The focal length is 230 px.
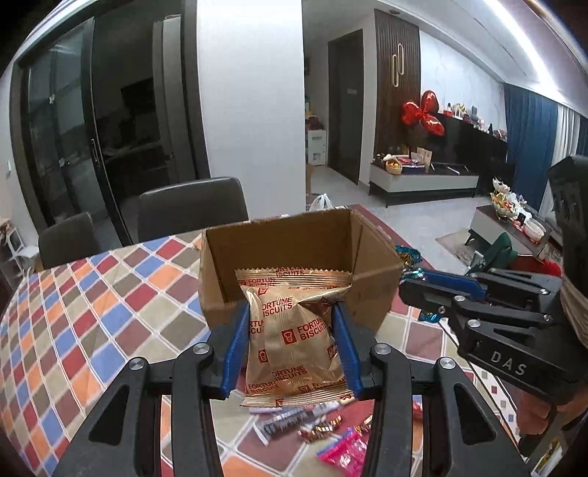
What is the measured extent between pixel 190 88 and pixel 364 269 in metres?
1.235

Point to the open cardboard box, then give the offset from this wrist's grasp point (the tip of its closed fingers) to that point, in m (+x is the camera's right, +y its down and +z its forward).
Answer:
(294, 253), offset (0.006, -0.028, 0.236)

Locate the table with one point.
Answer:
(92, 312)

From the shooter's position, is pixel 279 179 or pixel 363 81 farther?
pixel 363 81

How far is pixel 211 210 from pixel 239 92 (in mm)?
814

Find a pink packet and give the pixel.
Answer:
(344,453)

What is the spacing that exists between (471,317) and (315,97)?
4034 millimetres

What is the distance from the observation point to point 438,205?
2329 mm

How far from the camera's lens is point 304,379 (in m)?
0.109

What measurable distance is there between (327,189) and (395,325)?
98.82 inches

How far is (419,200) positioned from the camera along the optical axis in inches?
91.95

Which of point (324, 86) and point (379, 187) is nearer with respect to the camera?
point (379, 187)

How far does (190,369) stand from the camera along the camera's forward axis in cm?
6.4

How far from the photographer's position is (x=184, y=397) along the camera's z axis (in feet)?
0.169

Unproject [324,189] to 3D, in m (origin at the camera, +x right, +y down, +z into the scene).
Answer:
(0.410, -0.734, 2.684)

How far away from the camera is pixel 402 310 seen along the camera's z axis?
1.186 feet

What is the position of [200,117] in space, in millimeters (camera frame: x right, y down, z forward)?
(-495, -724, 1012)

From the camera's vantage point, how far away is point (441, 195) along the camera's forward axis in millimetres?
2388

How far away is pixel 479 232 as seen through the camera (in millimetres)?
1459

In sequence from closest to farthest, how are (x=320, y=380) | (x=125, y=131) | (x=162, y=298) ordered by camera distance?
(x=320, y=380) → (x=162, y=298) → (x=125, y=131)
